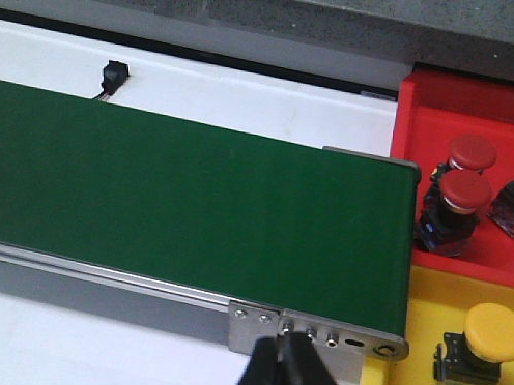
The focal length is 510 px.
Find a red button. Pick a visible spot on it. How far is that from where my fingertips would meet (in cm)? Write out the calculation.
Where the fingertips would meet: at (290, 376), depth ~ 11.7 cm
Red button: at (473, 152), depth ~ 40.1 cm
Ahead = object depth - fingertip depth = 40.1 - 11.7 = 28.4 cm
Right of the fingertips ~ 15.0 cm
Down from the fingertips ~ -9.7 cm
Distance = sqrt(ahead**2 + right**2 + down**2) = sqrt(28.4**2 + 15.0**2 + (-9.7)**2) = 33.6 cm
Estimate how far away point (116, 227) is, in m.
0.34
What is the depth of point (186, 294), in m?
0.32
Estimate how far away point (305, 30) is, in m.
0.51
